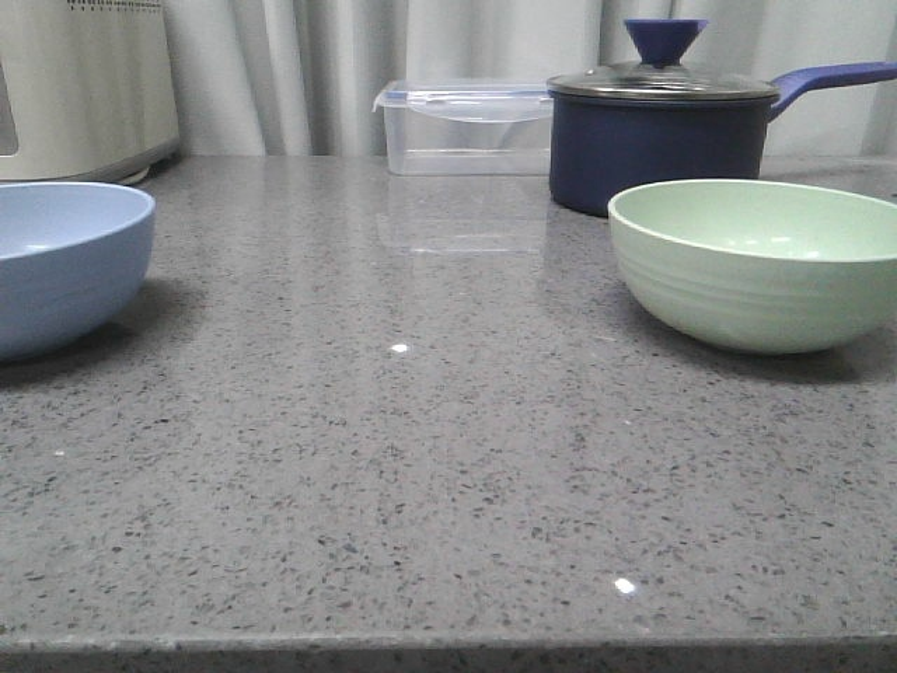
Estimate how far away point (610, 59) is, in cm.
75.4
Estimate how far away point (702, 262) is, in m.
0.27
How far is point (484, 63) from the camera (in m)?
0.80
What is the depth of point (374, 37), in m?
0.75
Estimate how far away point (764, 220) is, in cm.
36.6
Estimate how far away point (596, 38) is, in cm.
71.4
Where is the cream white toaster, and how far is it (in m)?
(91, 84), 0.522 m
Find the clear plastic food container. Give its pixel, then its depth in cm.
(480, 128), 81.6 cm
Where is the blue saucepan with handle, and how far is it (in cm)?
(641, 121), 47.3 cm
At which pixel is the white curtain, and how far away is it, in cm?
(258, 77), 78.9 cm
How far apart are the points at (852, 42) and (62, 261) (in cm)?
78.6
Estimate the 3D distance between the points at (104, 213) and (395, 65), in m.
0.54
